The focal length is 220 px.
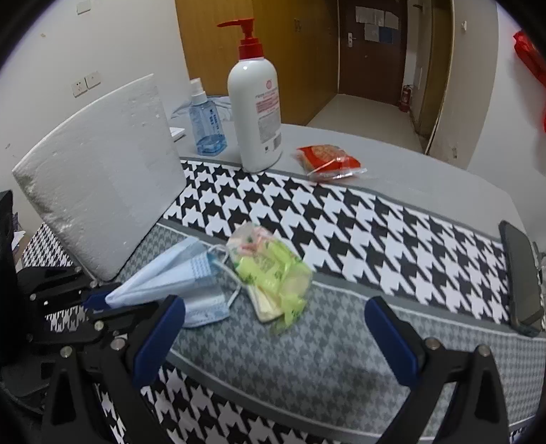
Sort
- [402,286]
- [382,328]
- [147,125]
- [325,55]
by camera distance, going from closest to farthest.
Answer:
[382,328] < [402,286] < [147,125] < [325,55]

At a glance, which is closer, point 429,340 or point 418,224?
point 429,340

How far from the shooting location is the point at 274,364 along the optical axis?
0.427 feet

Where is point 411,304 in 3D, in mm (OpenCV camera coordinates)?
(117, 68, 147)

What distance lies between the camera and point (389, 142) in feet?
6.097

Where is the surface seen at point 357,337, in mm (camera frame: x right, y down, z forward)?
(63, 86, 137)

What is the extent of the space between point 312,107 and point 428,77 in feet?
4.719

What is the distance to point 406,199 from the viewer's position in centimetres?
23.0

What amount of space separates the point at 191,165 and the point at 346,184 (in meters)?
0.232

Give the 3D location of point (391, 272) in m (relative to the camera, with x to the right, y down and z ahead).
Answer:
(0.107, 0.044, 0.171)

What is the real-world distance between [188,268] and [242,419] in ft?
0.372

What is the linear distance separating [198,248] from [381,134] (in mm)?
2381

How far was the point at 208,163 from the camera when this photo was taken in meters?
0.317

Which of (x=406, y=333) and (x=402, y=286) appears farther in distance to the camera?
(x=402, y=286)

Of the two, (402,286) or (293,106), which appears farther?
(293,106)

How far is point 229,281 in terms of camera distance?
0.180 metres

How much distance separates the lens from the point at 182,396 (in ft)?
0.368

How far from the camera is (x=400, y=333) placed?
0.228ft

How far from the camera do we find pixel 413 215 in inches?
8.39

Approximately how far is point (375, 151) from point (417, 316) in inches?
10.02

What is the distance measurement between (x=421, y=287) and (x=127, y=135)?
305 millimetres

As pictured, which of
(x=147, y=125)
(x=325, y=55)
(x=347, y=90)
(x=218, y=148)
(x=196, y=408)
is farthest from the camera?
(x=347, y=90)

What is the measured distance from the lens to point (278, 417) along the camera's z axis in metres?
0.102
